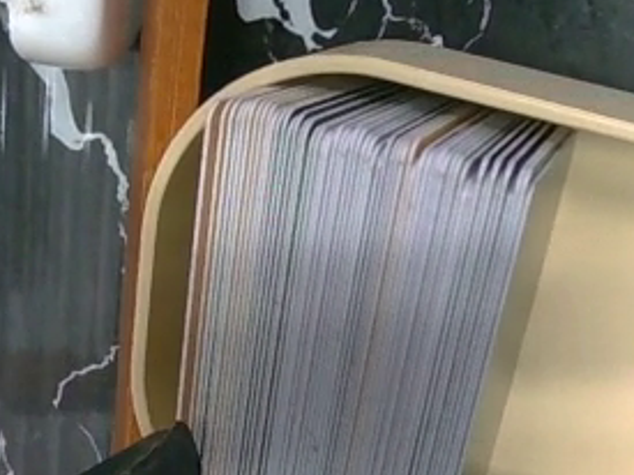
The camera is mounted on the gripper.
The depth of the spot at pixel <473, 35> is 18cm.
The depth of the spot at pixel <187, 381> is 15cm.
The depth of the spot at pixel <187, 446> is 14cm.
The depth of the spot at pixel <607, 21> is 17cm.
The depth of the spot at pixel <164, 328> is 16cm.
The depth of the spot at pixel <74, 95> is 21cm.
